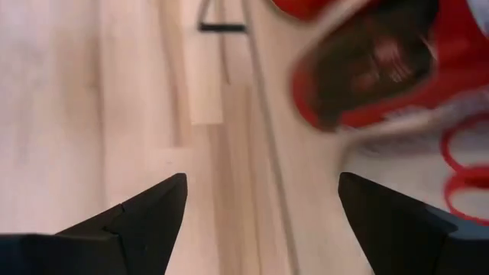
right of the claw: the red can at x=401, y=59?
yes
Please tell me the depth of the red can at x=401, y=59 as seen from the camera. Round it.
approx. 9 centimetres
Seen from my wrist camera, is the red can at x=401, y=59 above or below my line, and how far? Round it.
5 centimetres up
